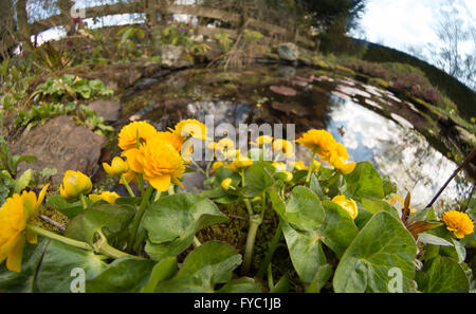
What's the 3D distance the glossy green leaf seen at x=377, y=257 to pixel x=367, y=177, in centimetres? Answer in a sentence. It's about 11.4 centimetres.
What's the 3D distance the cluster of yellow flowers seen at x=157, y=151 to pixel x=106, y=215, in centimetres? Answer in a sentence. It's about 6.7 centimetres.
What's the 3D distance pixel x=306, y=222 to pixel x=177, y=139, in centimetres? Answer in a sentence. It's about 14.5 centimetres.
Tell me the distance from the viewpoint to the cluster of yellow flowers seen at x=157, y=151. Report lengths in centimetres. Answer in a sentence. Its depth is about 21.7 centimetres.
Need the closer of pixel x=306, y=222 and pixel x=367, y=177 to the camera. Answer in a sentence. Pixel x=306, y=222 is closer.
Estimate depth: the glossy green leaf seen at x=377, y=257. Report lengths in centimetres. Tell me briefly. Looks like 21.8 centimetres.
